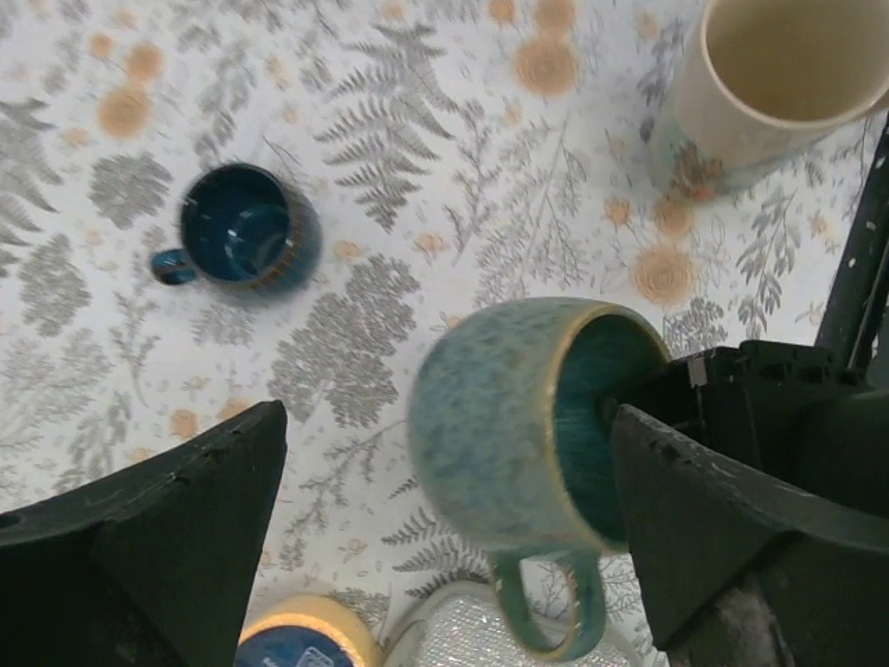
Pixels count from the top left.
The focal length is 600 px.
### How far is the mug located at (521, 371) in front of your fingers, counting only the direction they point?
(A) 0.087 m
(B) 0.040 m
(B) 0.040 m

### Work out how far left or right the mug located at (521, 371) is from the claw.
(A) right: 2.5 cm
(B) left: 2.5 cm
(A) right: 2.5 cm

